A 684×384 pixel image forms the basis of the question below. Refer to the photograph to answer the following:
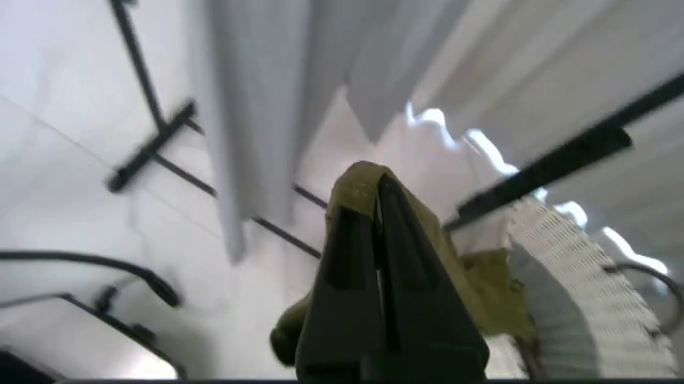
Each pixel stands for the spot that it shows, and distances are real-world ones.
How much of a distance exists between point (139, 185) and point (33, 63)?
0.481m

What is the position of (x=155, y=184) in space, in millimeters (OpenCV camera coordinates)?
(-501, -20, 945)

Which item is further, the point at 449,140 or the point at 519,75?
the point at 449,140

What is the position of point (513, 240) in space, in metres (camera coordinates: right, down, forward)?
(0.419, 0.118, 0.823)

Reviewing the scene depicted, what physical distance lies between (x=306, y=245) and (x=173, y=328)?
38.7cm

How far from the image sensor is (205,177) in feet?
3.246

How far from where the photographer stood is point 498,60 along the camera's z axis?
40.27 inches

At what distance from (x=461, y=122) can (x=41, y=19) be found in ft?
4.509

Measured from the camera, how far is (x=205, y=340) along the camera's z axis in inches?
32.95

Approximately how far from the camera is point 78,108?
964mm

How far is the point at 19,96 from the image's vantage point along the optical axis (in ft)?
3.058

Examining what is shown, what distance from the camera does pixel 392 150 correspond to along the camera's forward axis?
1.216 metres

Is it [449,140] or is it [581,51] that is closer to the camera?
[581,51]

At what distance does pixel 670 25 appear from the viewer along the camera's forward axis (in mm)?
769

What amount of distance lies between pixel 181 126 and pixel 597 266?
1.098 metres

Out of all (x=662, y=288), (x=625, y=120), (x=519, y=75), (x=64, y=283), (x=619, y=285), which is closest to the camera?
(x=625, y=120)

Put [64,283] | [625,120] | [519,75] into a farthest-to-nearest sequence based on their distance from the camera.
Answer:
[519,75]
[64,283]
[625,120]

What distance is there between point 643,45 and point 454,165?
0.604m

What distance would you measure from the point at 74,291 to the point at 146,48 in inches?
29.54

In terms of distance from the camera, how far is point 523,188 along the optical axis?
491 mm

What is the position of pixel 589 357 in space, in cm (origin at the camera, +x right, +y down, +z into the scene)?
(56.2, 37.4, 76.1)

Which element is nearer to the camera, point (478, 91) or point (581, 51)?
point (581, 51)

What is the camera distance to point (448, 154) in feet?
4.218
